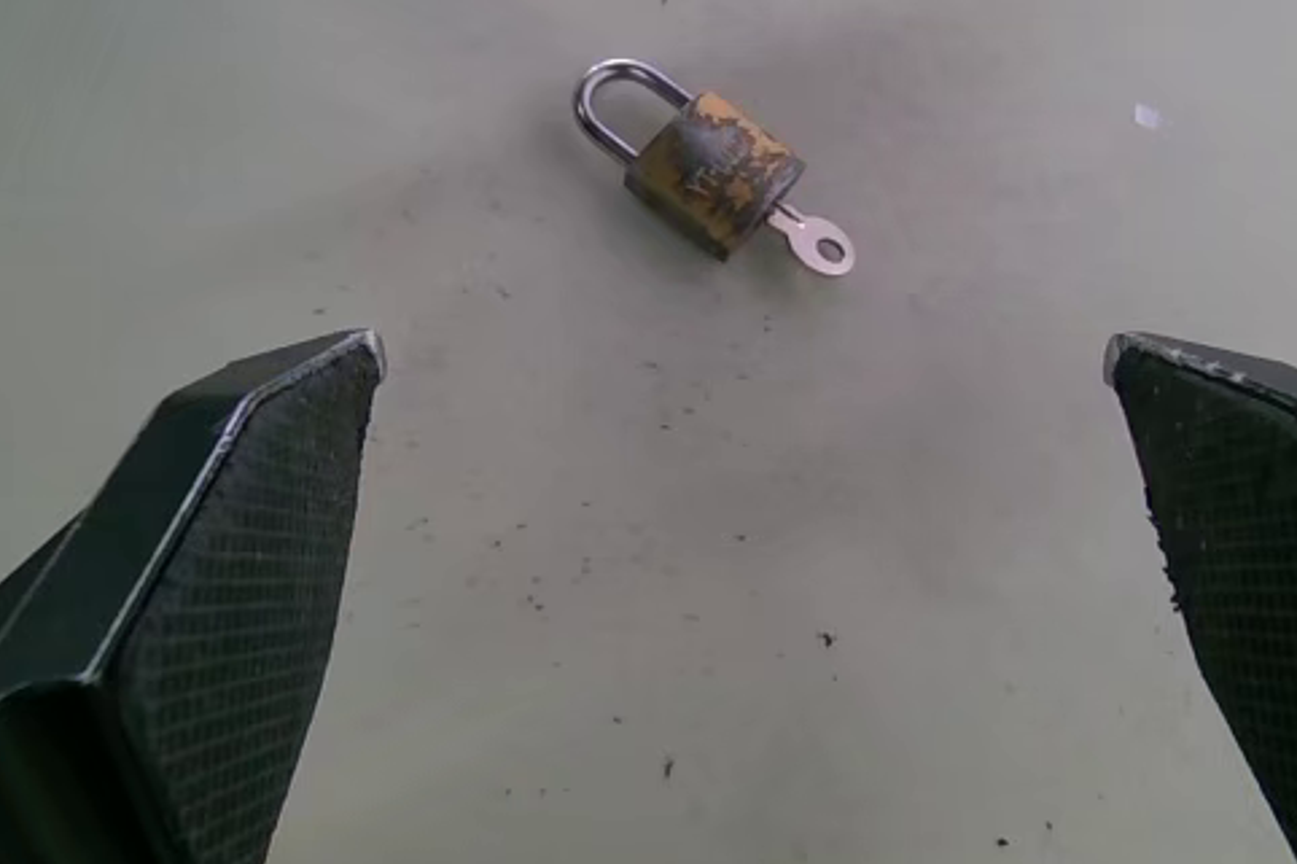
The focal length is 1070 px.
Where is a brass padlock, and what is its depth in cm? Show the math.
Location: (711, 170)
Edge pixels: (587, 72), (839, 274)
Apparent span = sqrt((839 - 587)^2 + (274 - 72)^2) = 323 px
Physical span: about 6.0 cm
Distance from the camera = focal length * physical span / apparent span = 1070 * 6.0 / 323 = 19.9 cm
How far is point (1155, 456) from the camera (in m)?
0.094
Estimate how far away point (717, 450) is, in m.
0.174
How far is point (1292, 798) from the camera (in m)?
0.073
